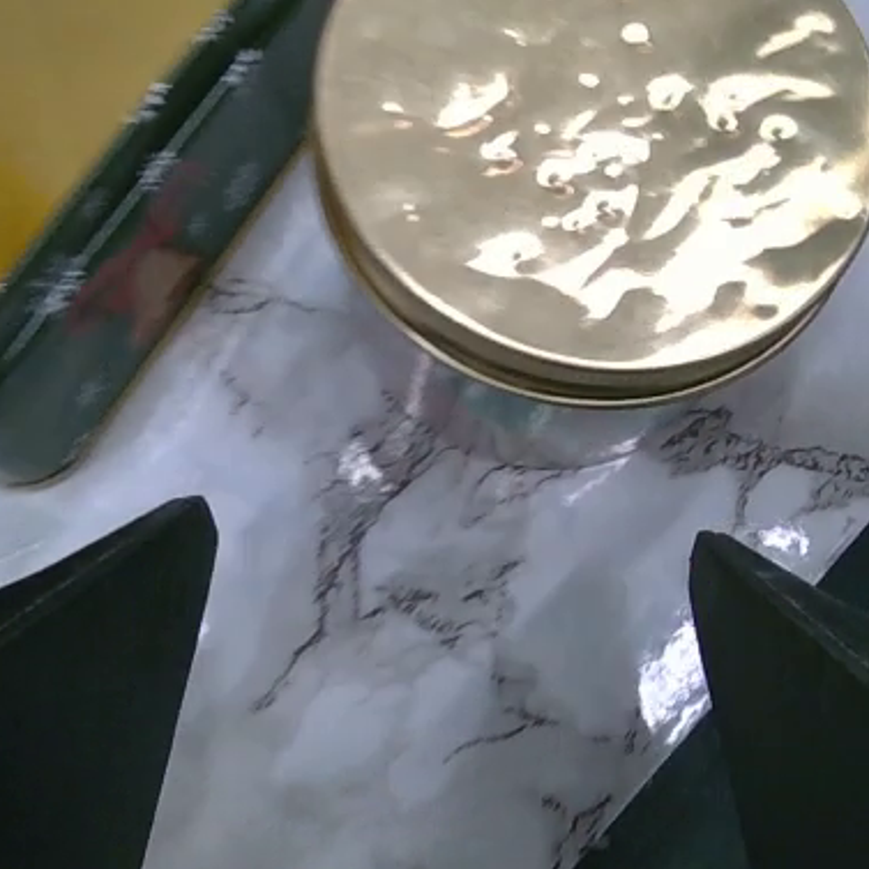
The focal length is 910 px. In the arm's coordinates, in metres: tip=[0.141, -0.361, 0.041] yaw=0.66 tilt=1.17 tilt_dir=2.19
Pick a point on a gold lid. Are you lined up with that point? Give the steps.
Gold lid: at (598, 104)
Where the gripper would land, going straight down: (426, 579)
Offset right in the image ≈ 0.019 m
Offset up in the image ≈ 0.057 m
Image right, in the arm's axes = (cos(yaw), sin(yaw)) = (cos(0.66), sin(0.66)) = (0.790, 0.613)
Image up, in the arm's axes = (-sin(yaw), cos(yaw)) = (-0.613, 0.790)
Move = offset right × image right + offset up × image up = 0.019 × (0.790, 0.613) + 0.057 × (-0.613, 0.790) = (-0.020, 0.057) m
Goal = tip + move = (0.141, -0.361) + (-0.020, 0.057) = (0.121, -0.304) m
Length of the move = √((-0.020)² + 0.057²) = 0.060 m
Lined up (within 0.02 m)? 0.060 ≥ 0.02, so no
